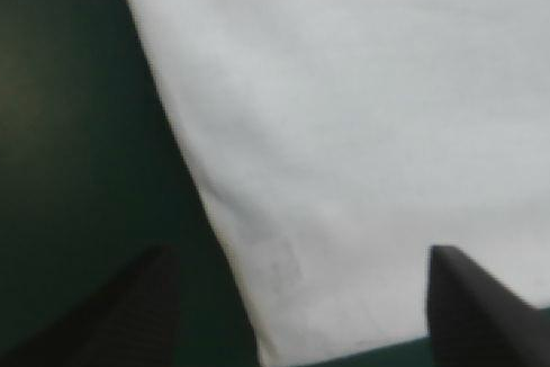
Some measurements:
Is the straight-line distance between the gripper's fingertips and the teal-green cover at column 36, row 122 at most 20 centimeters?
Yes

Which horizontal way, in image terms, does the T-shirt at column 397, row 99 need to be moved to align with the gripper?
Left

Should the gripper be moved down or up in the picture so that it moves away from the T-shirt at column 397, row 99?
Down

